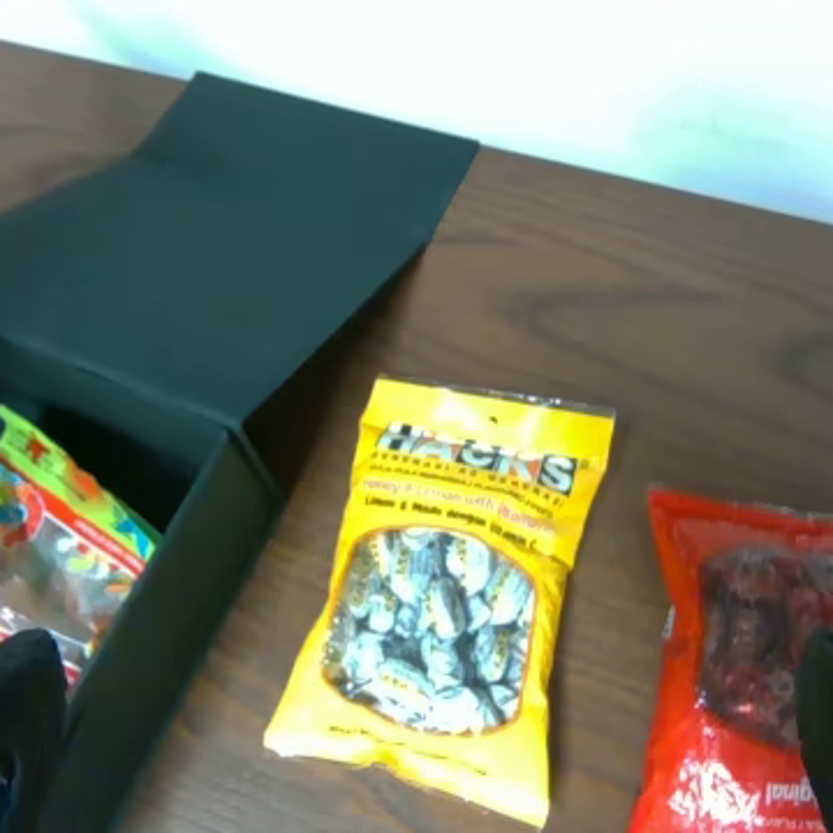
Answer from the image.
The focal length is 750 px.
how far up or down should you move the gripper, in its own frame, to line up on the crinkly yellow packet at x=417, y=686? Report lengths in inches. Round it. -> You'd move 6 in down.
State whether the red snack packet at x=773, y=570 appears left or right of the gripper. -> Right, that's it.
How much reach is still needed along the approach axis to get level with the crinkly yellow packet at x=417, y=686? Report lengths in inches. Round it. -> The crinkly yellow packet at x=417, y=686 is 6 in ahead.
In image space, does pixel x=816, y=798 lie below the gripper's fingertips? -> Yes.
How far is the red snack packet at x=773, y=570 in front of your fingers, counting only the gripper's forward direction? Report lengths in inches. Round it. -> 7 in in the pointing direction.
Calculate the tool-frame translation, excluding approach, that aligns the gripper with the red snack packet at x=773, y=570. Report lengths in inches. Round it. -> Shift 5 in right and 4 in down.
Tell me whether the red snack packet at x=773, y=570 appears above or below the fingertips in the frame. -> The red snack packet at x=773, y=570 appears above the fingertips in the frame.
